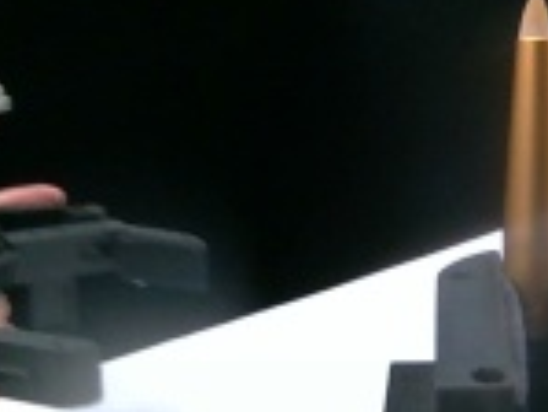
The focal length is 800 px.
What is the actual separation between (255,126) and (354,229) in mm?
257

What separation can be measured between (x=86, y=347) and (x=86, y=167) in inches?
39.43

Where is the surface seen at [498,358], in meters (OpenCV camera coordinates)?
(0.022, 0.015, 0.077)

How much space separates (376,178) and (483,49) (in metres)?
0.305

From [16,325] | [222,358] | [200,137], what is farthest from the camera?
[200,137]

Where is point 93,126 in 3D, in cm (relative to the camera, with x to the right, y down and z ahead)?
(-24.7, -11.0, 124.8)

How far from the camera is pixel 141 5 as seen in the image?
1231 millimetres

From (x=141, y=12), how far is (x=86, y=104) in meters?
0.153

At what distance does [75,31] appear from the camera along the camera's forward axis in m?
1.212

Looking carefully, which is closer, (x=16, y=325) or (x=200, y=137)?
(x=16, y=325)

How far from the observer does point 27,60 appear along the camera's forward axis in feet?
3.946

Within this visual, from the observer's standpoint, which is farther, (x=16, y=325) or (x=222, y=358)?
(x=222, y=358)

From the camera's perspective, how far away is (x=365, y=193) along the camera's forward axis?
1413 mm

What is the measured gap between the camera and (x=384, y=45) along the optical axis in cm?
136.1

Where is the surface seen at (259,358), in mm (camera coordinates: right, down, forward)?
(-7, 97, 515)

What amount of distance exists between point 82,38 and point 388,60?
0.474 m

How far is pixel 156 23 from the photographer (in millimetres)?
1242

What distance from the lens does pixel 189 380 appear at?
0.511m

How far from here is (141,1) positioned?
123.0cm

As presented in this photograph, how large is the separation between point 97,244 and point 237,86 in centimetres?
94.4

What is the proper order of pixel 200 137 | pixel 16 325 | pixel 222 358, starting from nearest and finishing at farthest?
pixel 16 325 < pixel 222 358 < pixel 200 137

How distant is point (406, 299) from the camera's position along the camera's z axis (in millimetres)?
539
